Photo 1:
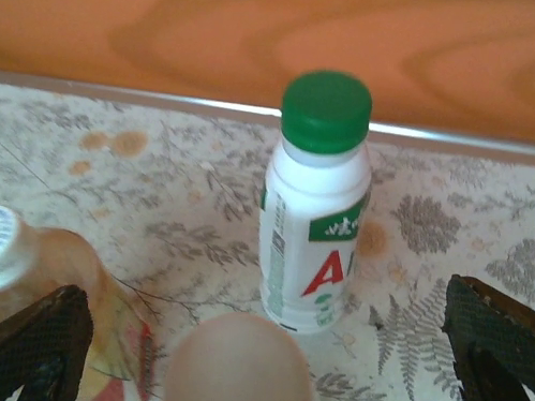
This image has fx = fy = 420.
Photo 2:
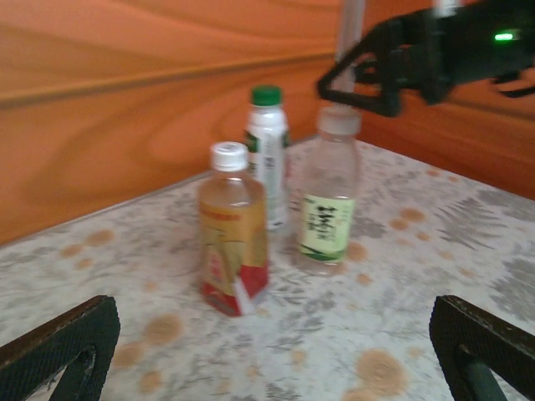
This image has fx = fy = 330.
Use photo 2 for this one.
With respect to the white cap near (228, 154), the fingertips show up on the right side of the frame.
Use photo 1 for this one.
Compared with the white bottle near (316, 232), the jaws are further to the left in the image.
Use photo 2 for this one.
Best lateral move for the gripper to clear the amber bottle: right.
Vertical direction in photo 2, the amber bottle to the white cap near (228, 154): up.
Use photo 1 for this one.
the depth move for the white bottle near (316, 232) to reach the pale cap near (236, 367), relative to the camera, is closer
